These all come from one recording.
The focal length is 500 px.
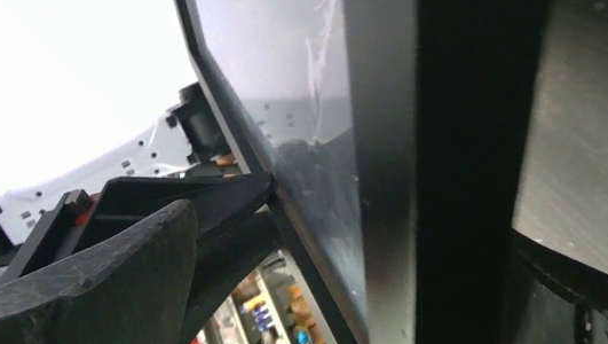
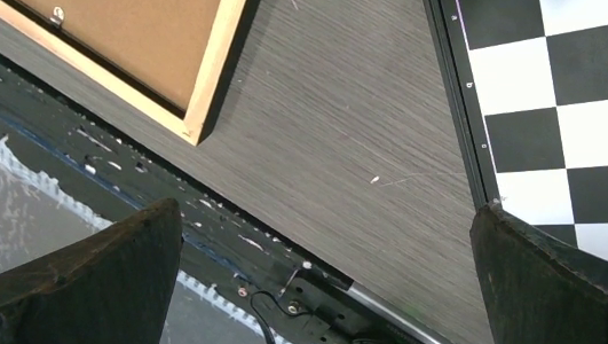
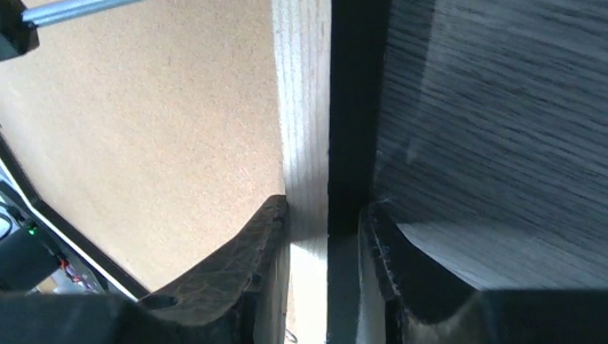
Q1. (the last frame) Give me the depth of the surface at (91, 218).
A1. 14.1 in

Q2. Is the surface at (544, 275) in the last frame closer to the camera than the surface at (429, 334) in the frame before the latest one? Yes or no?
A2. Yes

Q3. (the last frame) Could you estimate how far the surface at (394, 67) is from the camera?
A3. 4.2 in

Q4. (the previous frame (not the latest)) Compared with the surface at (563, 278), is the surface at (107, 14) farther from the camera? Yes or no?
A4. Yes

